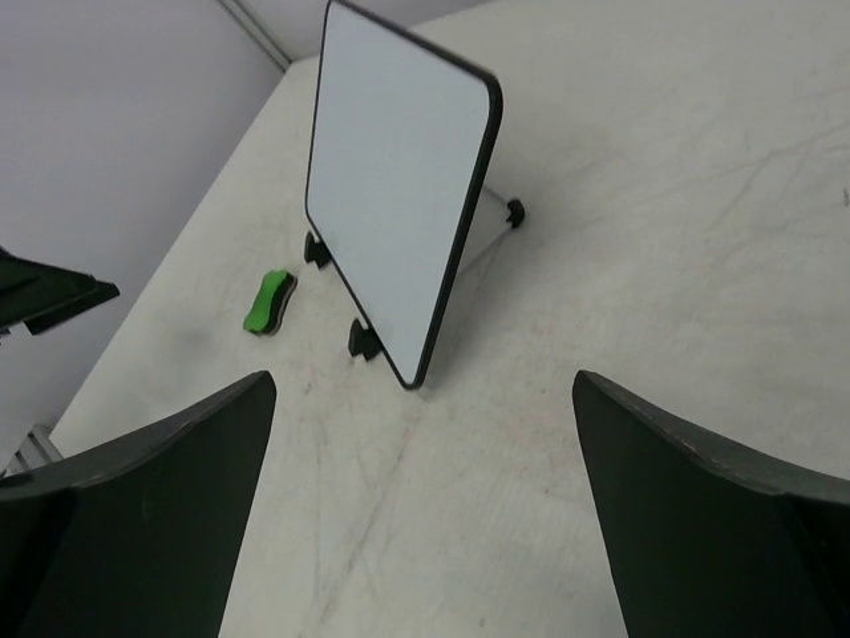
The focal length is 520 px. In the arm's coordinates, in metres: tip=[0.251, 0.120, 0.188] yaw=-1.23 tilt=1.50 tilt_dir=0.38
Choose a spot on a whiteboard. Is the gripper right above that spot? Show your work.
Whiteboard: pixel (408, 116)
Where the gripper would land: (607, 522)
Offset right in the picture ≈ -0.042 m
Offset up in the picture ≈ 0.229 m
Picture right, in the arm's axes = (cos(yaw), sin(yaw)) = (cos(-1.23), sin(-1.23)) = (0.334, -0.942)
Picture up, in the arm's axes = (-sin(yaw), cos(yaw)) = (0.942, 0.334)
Move = offset right × picture right + offset up × picture up = -0.042 × (0.334, -0.942) + 0.229 × (0.942, 0.334) = (0.202, 0.116) m
Goal = tip + move = (0.251, 0.120) + (0.202, 0.116) = (0.453, 0.236) m
Length of the move = √(0.202² + 0.116²) = 0.233 m
Lined up (within 0.02 m)? 0.233 ≥ 0.02, so no
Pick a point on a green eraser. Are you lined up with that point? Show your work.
Green eraser: pixel (279, 285)
Where the gripper would land: (607, 522)
Offset right in the picture ≈ -0.278 m
Offset up in the picture ≈ 0.269 m
Picture right, in the arm's axes = (cos(yaw), sin(yaw)) = (cos(-1.23), sin(-1.23)) = (0.334, -0.942)
Picture up, in the arm's axes = (-sin(yaw), cos(yaw)) = (0.942, 0.334)
Move = offset right × picture right + offset up × picture up = -0.278 × (0.334, -0.942) + 0.269 × (0.942, 0.334) = (0.161, 0.352) m
Goal = tip + move = (0.251, 0.120) + (0.161, 0.352) = (0.412, 0.472) m
Length of the move = √(0.161² + 0.352²) = 0.387 m
Lined up (within 0.02 m)? 0.387 ≥ 0.02, so no
